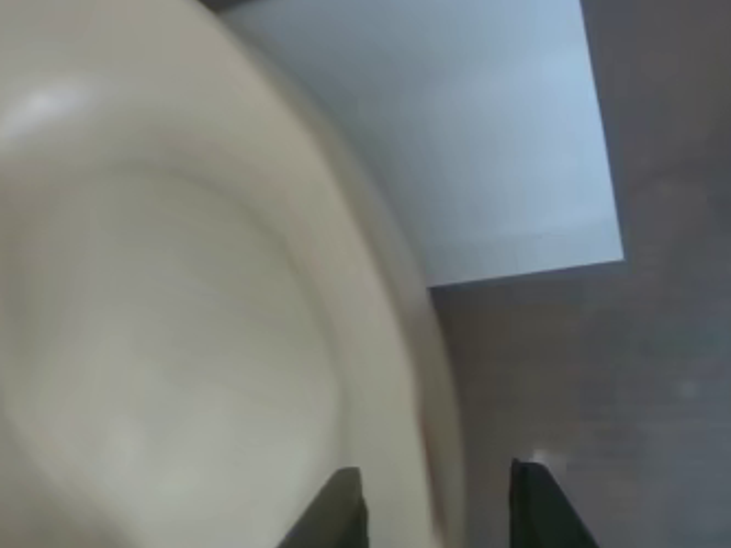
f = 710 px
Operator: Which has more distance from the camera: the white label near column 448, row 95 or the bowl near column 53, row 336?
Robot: the bowl
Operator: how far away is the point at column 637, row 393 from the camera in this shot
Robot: ~14.1 cm
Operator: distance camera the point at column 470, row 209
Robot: ~15.1 cm
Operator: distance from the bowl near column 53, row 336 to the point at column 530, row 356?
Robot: ~13.7 cm
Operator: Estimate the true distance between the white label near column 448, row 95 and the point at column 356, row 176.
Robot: ~2.7 cm
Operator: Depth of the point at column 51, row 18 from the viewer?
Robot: ~16.5 cm
